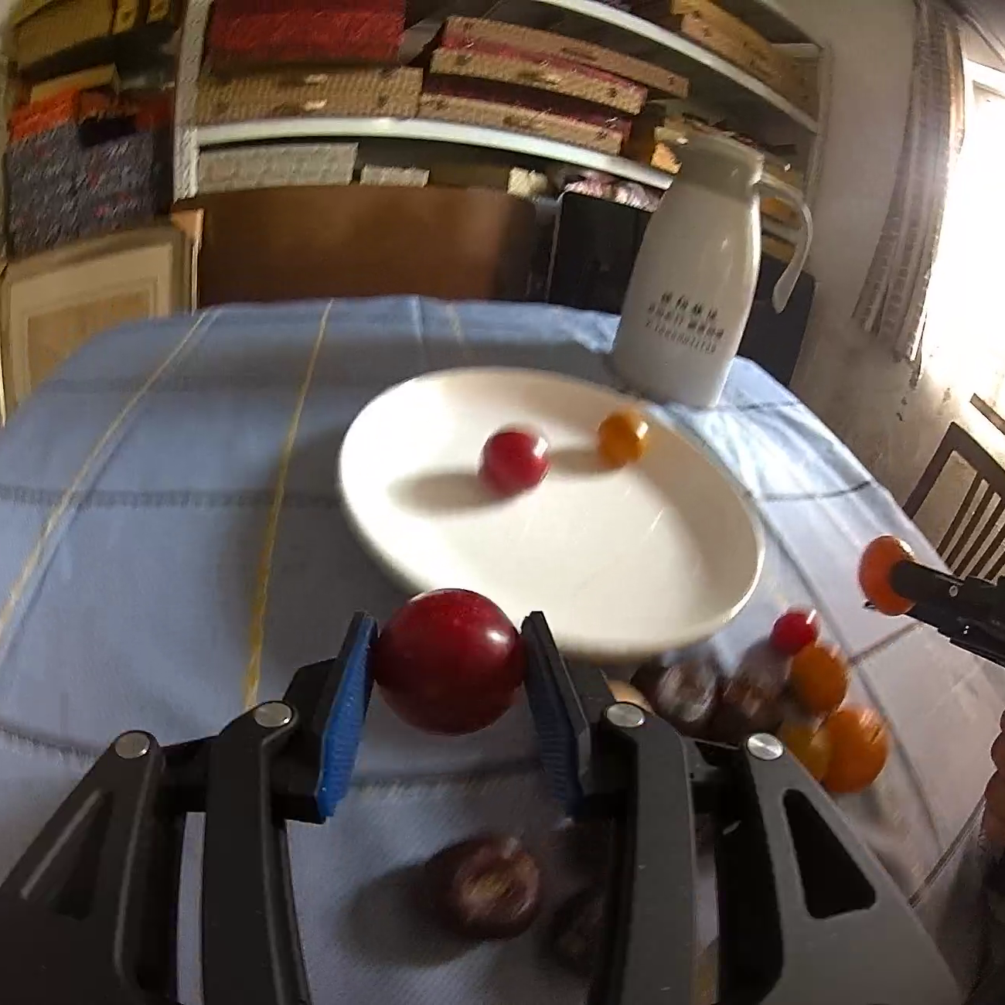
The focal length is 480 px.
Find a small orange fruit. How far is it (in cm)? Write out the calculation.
Position in the image: (622, 437)
Endpoints: (607, 416), (636, 461)
Apparent size = sqrt((636 - 607)^2 + (461 - 416)^2) = 54 px
Physical size: about 3.8 cm
Depth = focal length * physical size / apparent size = 480 * 3.8 / 54 = 33.8 cm
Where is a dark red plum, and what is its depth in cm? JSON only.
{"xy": [448, 671], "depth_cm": 10.3}
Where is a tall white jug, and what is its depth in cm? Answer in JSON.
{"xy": [694, 310], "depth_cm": 39.4}
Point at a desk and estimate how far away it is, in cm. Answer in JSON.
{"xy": [130, 495], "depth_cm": 25.9}
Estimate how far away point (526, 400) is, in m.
0.363
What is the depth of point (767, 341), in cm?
121.7
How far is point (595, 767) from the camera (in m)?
0.066
